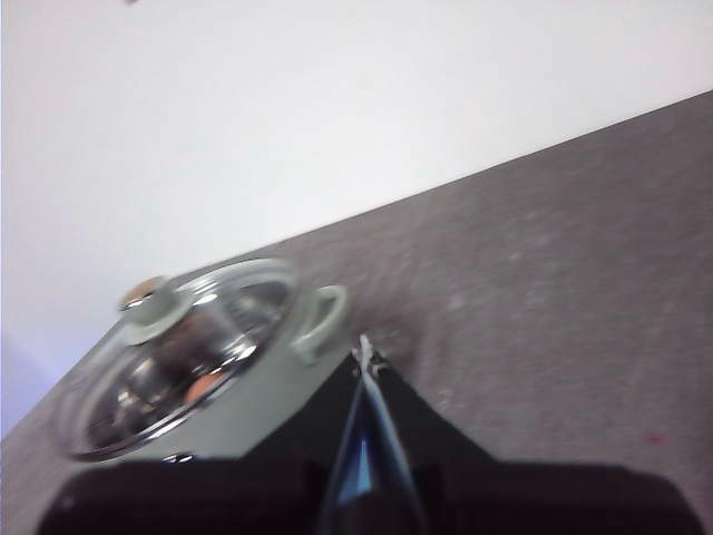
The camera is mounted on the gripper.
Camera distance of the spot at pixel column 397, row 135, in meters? 0.792 meters.
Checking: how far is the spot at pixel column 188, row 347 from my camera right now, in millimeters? 496 millimeters.
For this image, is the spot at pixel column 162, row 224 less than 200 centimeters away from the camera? Yes.
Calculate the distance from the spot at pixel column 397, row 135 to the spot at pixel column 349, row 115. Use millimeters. 82 millimeters.
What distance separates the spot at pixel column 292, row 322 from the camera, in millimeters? 386 millimeters.
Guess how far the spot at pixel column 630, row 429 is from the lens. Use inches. 12.9 inches.
